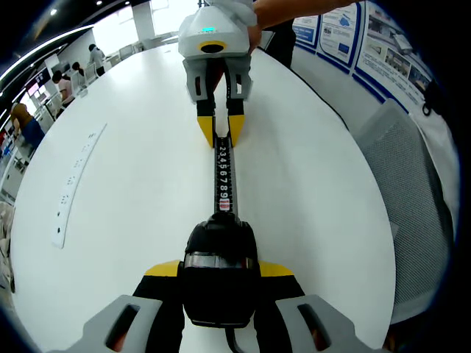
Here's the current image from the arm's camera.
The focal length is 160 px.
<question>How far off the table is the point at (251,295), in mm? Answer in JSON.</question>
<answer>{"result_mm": 82}</answer>
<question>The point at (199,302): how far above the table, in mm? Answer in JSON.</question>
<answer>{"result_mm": 83}</answer>
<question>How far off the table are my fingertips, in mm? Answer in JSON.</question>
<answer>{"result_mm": 39}</answer>
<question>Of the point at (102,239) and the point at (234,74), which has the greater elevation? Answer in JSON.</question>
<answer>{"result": "point at (234,74)"}</answer>
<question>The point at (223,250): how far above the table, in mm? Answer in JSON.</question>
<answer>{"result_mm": 84}</answer>
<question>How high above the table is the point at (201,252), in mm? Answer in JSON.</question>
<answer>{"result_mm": 84}</answer>
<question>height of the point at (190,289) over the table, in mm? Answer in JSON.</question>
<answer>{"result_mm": 83}</answer>
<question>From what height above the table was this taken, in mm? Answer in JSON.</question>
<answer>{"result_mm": 168}</answer>
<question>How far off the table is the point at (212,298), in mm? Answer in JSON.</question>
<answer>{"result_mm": 85}</answer>
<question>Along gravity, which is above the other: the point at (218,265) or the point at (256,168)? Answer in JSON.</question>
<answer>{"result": "point at (218,265)"}</answer>
